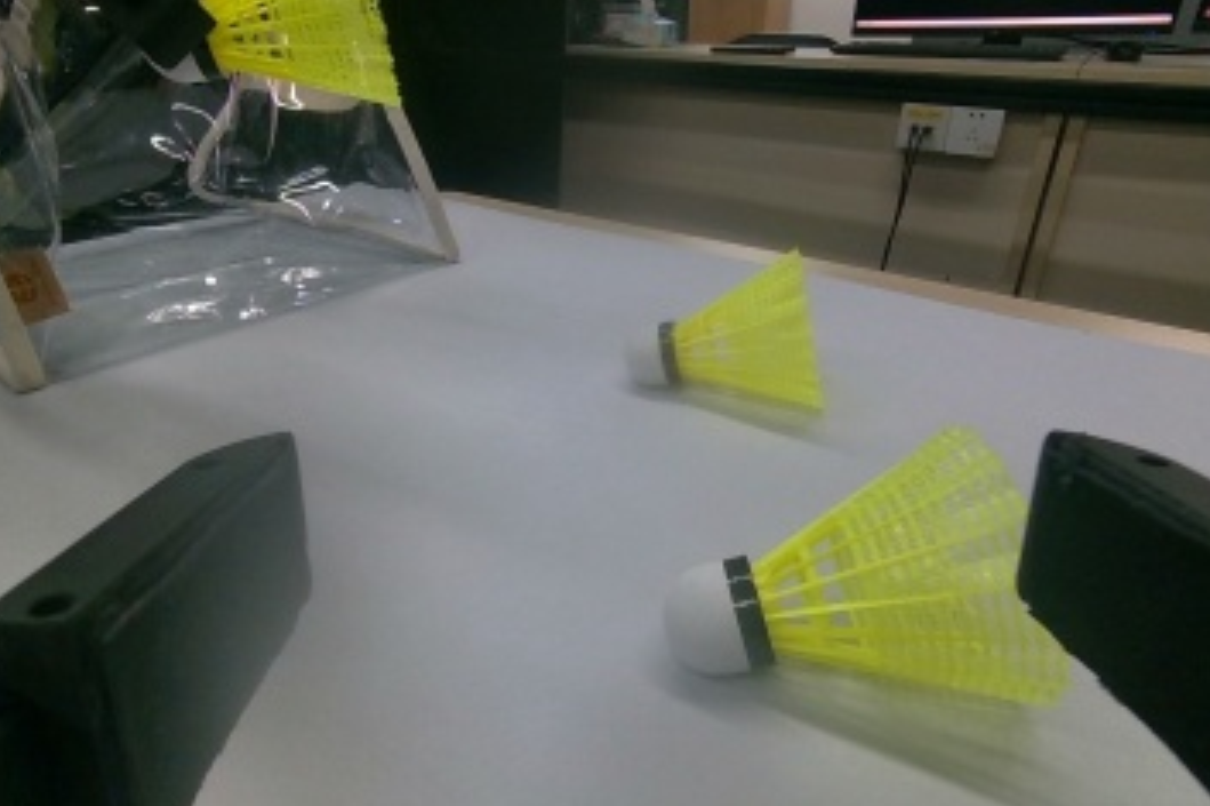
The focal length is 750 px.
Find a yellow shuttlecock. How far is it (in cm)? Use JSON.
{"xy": [735, 348], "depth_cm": 29.4}
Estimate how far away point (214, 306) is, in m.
0.40
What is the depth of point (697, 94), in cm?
151.0
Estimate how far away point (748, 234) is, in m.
1.56
